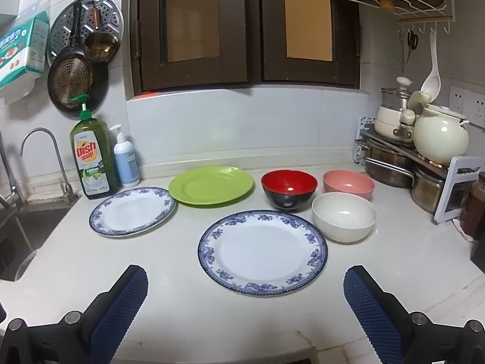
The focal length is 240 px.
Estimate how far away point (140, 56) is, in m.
0.58
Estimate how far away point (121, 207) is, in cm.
54.0
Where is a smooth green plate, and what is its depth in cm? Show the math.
Position in the image: (211, 185)
Opposite edges: (168, 186), (253, 186)
Apparent span = 253 - 168 = 85 px
Real span ≈ 21.9 cm
Distance from the camera = focal length * real span / apparent span = 240 * 21.9 / 85 = 61.8 cm
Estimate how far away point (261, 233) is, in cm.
44.3
